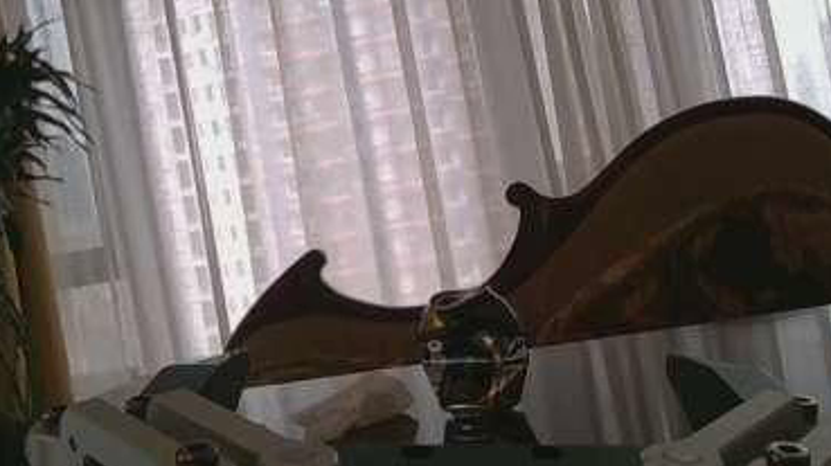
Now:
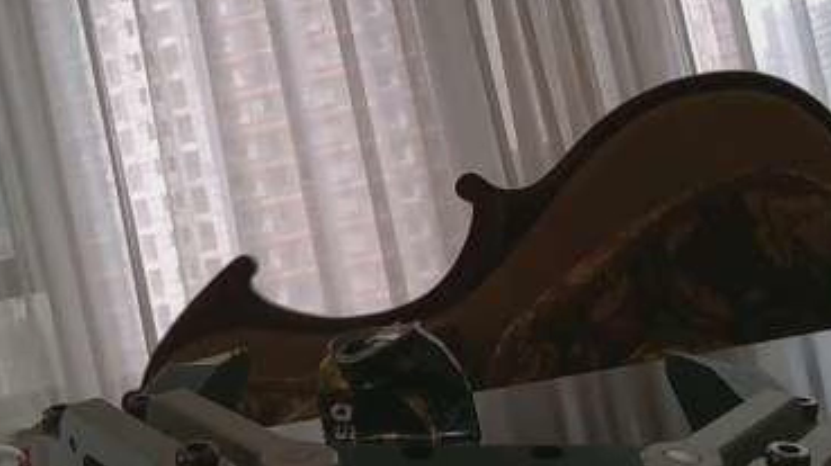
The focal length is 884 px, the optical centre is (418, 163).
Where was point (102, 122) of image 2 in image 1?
[184, 126]
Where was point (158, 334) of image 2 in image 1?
[231, 320]
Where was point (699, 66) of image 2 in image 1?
[732, 87]
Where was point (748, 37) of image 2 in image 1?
[780, 61]
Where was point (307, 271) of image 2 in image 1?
[366, 266]
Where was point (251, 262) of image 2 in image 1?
[321, 256]
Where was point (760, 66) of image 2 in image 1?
[788, 89]
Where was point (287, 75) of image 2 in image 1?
[352, 87]
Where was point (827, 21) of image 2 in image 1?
out of view
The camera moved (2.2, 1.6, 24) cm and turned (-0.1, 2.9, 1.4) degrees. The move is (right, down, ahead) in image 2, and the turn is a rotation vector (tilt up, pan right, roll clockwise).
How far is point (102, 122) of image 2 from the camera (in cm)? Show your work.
Match in image 1: (184, 126)
Lens distortion: small
Corrected for the turn = (184, 126) rotated by (0.1, -2.9, -1.4) degrees = (135, 130)
Disparity in x = 135 − 102 = 33 px
Pixels from centre = 135 − 418 = -283 px
Depth = (focal length × move right − pixels from centre × move ahead) / disparity = (884 × 2.2 − (-283) × 24) / 33 = (1944.8 − (-6792)) / 33 = 8736.8 / 33 = 264.8 cm
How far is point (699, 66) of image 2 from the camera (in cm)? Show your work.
Match in image 1: (732, 87)
Lens distortion: small
Corrected for the turn = (732, 87) rotated by (0.1, -2.9, -1.4) degrees = (681, 80)
Disparity in x = 681 − 699 = -18 px
Pixels from centre = 681 − 418 = 263 px
Depth = (focal length × move right − pixels from centre × move ahead) / disparity = (884 × 2.2 − 263 × 24) / (-18) = (1944.8 − 6312) / (-18) = -4367.2 / (-18) = 242.6 cm
